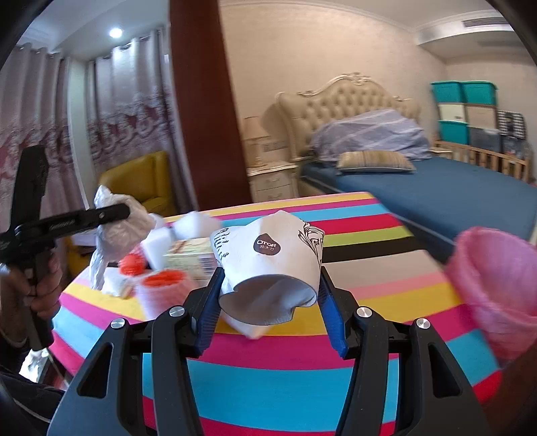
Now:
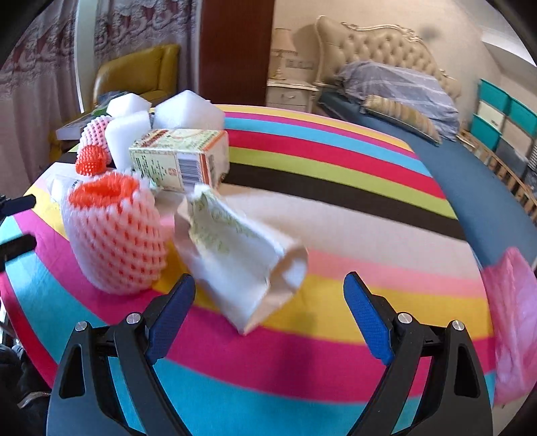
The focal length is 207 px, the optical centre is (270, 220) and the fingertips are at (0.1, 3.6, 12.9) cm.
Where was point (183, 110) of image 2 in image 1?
[193, 226]
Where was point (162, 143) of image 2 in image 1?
[186, 250]
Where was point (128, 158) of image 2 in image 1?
[162, 262]
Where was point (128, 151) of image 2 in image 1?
[161, 257]
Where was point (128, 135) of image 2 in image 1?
[159, 246]
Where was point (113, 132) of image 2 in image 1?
[148, 245]
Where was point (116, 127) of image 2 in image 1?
[150, 241]
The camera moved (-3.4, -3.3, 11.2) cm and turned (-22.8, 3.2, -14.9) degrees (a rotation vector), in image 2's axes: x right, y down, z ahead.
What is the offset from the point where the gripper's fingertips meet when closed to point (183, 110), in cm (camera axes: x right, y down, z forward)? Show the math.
Same point in image 1: (193, 226)
Lens distortion: too large to triangulate
Depth ≈ 19.6 cm
Right of the camera ≈ -9.9 cm
Down from the camera ≈ -12.5 cm
Offset = (right, down, depth) - fingertips = (-9.9, -12.5, 19.6) - (0.1, 3.6, 12.9) = (-10.0, -16.1, 6.7) cm
Between the fingers? no
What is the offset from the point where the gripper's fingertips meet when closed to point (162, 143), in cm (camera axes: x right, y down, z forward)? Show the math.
Same point in image 1: (186, 250)
Lens distortion: too large to triangulate
Depth ≈ 17.2 cm
Right of the camera ≈ -10.6 cm
Down from the camera ≈ -7.6 cm
Offset = (right, down, depth) - fingertips = (-10.6, -7.6, 17.2) - (0.1, 3.6, 12.9) = (-10.7, -11.2, 4.3) cm
Between the fingers? no
